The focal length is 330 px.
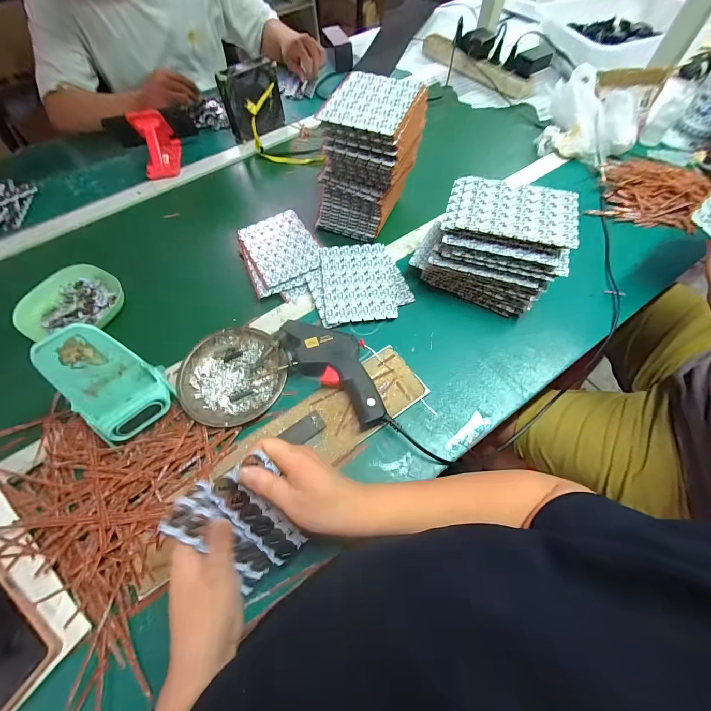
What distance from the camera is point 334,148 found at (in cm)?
48.1

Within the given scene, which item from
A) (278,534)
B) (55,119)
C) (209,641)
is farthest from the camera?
(55,119)

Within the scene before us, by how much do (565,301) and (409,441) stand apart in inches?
13.35

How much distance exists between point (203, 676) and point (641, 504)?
0.64 metres

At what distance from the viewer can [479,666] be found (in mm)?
165

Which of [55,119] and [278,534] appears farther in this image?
[55,119]

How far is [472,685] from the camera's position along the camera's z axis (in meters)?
0.16

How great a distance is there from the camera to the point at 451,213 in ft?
1.49

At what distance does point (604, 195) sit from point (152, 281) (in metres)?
0.97

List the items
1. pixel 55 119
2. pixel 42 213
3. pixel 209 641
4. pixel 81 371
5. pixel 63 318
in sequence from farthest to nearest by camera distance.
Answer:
1. pixel 55 119
2. pixel 42 213
3. pixel 63 318
4. pixel 81 371
5. pixel 209 641

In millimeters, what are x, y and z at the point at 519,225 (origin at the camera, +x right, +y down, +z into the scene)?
(212, -167, 427)

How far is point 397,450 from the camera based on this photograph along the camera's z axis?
0.42 metres

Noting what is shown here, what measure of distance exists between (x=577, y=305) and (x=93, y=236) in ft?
2.96

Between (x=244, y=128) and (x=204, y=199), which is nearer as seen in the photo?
(x=244, y=128)

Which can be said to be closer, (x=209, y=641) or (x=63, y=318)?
(x=209, y=641)

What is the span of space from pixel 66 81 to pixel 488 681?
1283mm

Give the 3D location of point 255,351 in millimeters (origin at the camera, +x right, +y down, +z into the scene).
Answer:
(-146, -6, 485)

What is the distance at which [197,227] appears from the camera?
0.84 metres

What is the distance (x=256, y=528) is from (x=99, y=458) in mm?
248

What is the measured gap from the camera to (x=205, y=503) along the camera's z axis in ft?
1.00

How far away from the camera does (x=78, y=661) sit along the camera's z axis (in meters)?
0.33

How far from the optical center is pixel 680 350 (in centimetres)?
62.1

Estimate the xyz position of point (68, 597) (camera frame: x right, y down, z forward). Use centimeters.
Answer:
(-31.1, 26.3, 35.8)
